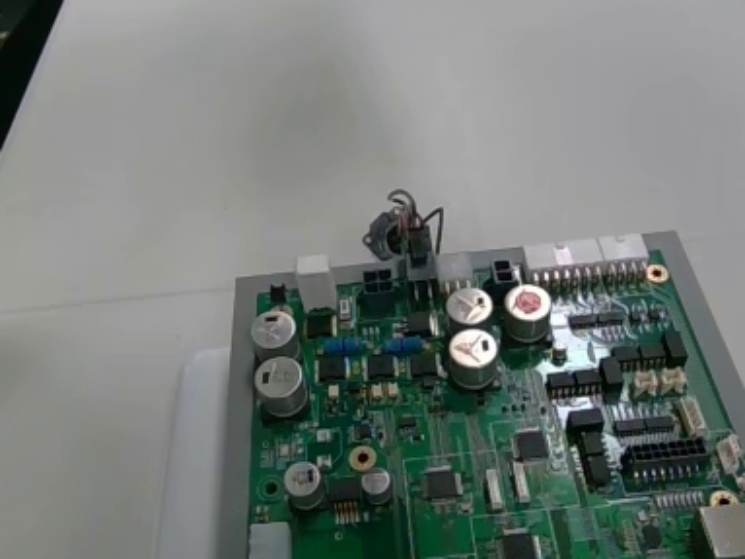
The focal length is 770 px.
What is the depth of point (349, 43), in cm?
71.0
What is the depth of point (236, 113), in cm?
65.2
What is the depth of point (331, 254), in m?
0.532
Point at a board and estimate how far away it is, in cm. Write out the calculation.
Location: (461, 517)
Edge pixels: (249, 468), (729, 421)
Size in pixels = √((729 − 249)² + (468 − 421)²) = 482 px
True size ≈ 17.0 cm
Distance from the camera = focal length × true size / size in pixels = 770 × 17.0 / 482 = 27.2 cm
